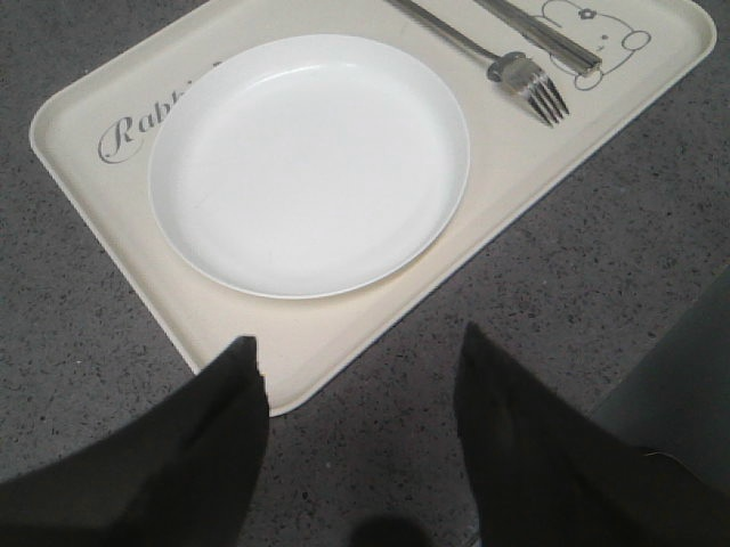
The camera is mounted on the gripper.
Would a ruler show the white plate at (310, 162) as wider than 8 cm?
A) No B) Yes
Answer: B
